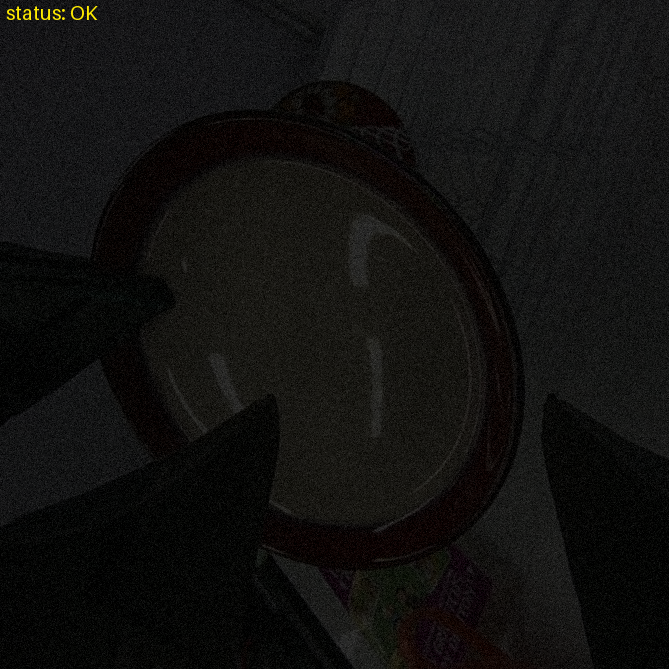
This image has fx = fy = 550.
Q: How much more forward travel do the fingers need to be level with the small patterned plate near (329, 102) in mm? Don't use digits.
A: four hundred twenty-two millimetres
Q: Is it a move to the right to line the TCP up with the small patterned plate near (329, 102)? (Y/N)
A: N
